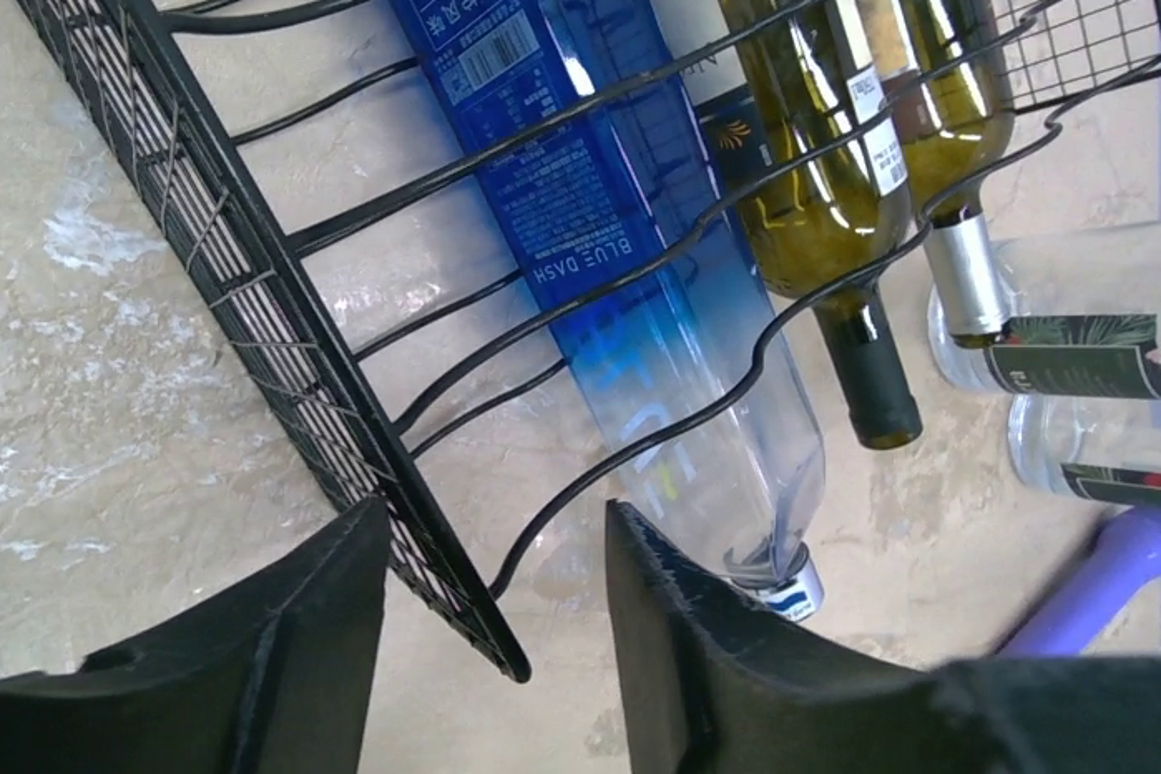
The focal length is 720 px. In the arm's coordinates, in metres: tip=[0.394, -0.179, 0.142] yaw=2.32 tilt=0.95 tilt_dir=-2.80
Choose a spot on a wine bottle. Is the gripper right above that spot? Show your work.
Wine bottle: at (1112, 289)
Spot straight below the gripper: (339, 462)
Error right in the picture ≈ 0.351 m
Error up in the picture ≈ 0.078 m
Picture right, in the arm's axes = (cos(yaw), sin(yaw)) = (cos(2.32), sin(2.32)) = (-0.681, 0.732)
Picture up, in the arm's axes = (-sin(yaw), cos(yaw)) = (-0.732, -0.681)
Move = error right * picture right + error up * picture up = 0.351 * (-0.681, 0.732) + 0.078 * (-0.732, -0.681) = (-0.296, 0.204) m
Target = tip + move = (0.394, -0.179) + (-0.296, 0.204) = (0.098, 0.025) m
Distance to move = sqrt((-0.296)^2 + 0.204^2) = 0.359 m
Lined up (within 0.02 m)? 0.359 >= 0.02, so no
